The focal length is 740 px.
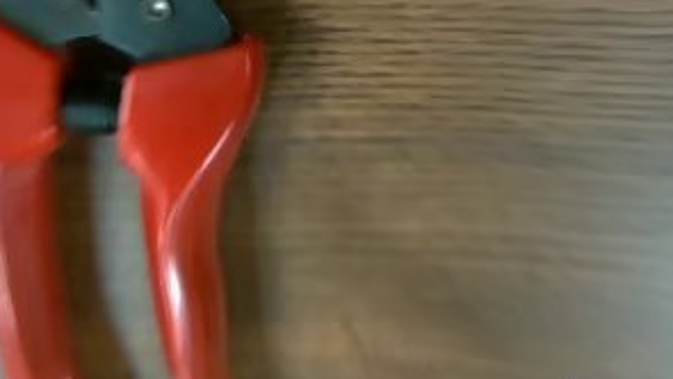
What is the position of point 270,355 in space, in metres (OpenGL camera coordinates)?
(-0.014, -0.034, -0.156)

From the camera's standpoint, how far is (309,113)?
0.423ft

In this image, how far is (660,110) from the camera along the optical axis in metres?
0.126

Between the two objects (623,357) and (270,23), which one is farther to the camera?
(623,357)

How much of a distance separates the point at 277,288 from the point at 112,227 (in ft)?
0.113

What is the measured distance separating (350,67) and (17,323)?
7.7 cm

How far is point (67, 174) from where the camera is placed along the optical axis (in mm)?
137

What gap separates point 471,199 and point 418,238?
0.012m

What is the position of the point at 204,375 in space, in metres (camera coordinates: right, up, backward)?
(-0.025, -0.035, -0.140)

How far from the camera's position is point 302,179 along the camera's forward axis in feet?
0.444

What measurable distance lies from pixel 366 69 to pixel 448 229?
35 mm

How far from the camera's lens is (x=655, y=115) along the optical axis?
0.127m

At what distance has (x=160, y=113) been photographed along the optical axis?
0.113 meters

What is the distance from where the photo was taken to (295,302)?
149 millimetres

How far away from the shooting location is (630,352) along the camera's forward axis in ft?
0.494

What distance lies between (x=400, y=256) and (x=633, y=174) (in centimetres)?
4.3

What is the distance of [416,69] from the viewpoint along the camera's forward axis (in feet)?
0.408

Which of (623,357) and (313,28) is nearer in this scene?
(313,28)

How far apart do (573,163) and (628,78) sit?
17 millimetres

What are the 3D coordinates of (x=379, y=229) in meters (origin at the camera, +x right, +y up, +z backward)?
(0.008, -0.007, -0.140)

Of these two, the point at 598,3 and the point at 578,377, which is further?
the point at 578,377
